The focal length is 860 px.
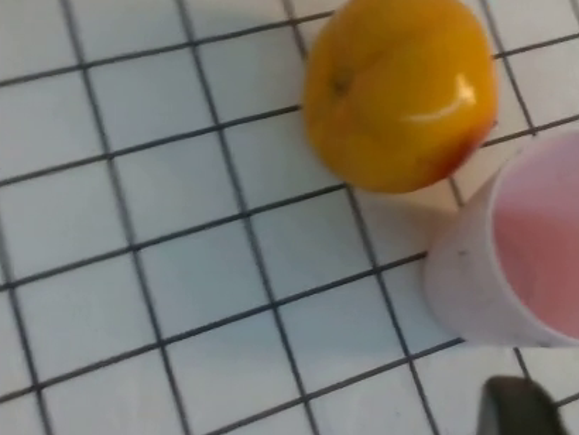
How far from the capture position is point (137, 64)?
366mm

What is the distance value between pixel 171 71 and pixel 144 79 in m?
0.01

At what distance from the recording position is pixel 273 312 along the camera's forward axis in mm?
349

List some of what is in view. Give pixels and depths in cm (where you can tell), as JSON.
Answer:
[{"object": "cup", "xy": [562, 242]}, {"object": "pear", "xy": [400, 85], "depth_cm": 30.0}]

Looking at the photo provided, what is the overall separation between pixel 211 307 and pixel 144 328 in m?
0.03

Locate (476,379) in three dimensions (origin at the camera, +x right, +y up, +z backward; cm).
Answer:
(7.9, -6.8, -36.1)

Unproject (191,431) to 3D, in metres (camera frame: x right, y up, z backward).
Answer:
(-0.038, -0.082, -0.330)

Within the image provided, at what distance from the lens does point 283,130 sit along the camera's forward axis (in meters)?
0.37

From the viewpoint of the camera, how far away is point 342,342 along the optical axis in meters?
0.35

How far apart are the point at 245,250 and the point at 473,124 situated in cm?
10.6

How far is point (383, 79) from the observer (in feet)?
0.99

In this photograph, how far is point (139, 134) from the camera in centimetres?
35.7

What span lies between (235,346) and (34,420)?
0.260 feet

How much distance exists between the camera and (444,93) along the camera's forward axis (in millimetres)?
301

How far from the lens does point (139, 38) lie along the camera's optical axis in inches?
14.53
